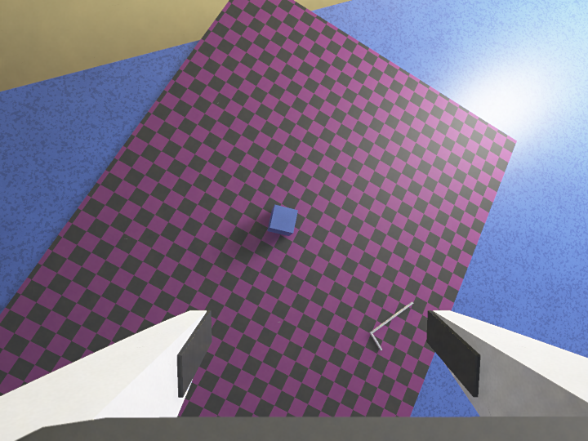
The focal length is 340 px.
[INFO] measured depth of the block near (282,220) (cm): 38.6
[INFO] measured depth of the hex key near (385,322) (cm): 41.4
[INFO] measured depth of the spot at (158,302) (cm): 37.3
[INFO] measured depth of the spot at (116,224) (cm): 37.8
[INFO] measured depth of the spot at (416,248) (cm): 44.1
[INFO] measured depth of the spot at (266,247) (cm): 40.5
